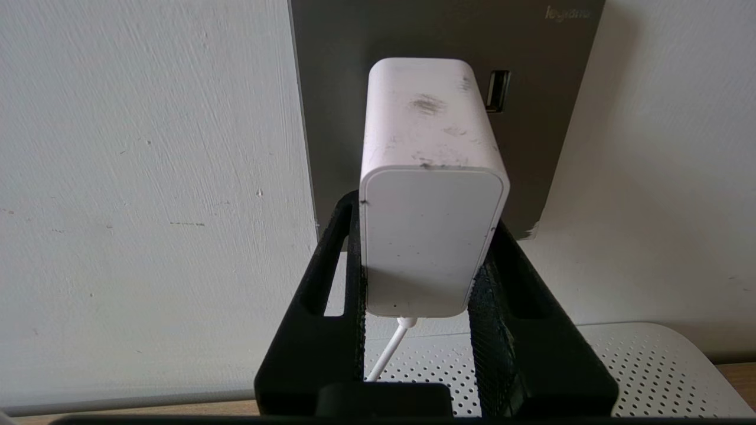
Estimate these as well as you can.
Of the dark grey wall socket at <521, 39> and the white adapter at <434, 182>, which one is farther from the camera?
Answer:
dark grey wall socket
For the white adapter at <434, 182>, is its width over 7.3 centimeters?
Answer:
No
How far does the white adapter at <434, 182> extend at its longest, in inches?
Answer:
3.0
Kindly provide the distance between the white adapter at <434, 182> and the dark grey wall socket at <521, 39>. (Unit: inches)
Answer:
2.5
